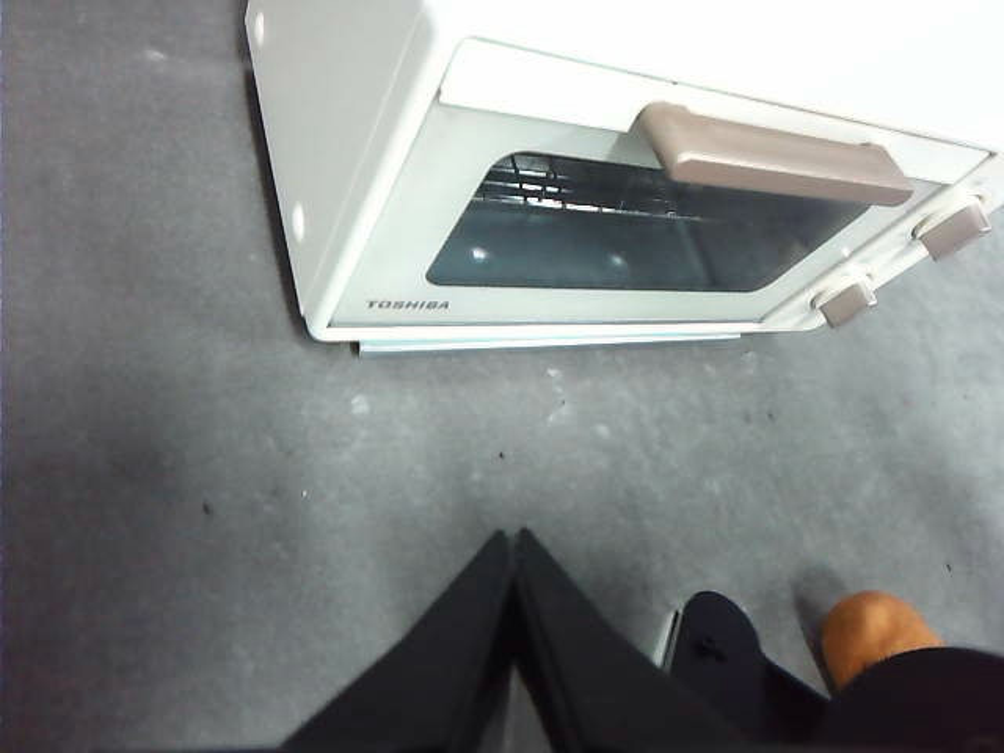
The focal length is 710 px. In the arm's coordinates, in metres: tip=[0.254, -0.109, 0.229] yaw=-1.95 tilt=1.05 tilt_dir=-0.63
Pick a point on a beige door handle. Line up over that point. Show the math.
Beige door handle: pixel (702, 149)
Spot straight below the gripper: (298, 751)
Offset right in the picture ≈ 0.070 m
Offset up in the picture ≈ 0.157 m
Picture right, in the arm's axes = (cos(yaw), sin(yaw)) = (cos(-1.95), sin(-1.95)) = (-0.370, -0.929)
Picture up, in the arm's axes = (-sin(yaw), cos(yaw)) = (0.929, -0.370)
Move = offset right × picture right + offset up × picture up = 0.070 × (-0.370, -0.929) + 0.157 × (0.929, -0.370) = (0.120, -0.123) m
Target = tip + move = (0.254, -0.109) + (0.120, -0.123) = (0.374, -0.232) m
Distance to move = √(0.120² + (-0.123)²) = 0.172 m
Lined up already (within 0.02 m)? 0.172 ≥ 0.02, so no
